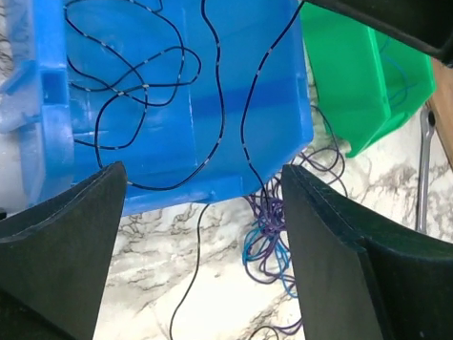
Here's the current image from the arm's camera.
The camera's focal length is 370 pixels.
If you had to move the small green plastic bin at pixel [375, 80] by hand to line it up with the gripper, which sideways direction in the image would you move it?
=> Left
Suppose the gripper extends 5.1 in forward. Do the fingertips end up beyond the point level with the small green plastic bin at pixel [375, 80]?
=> No
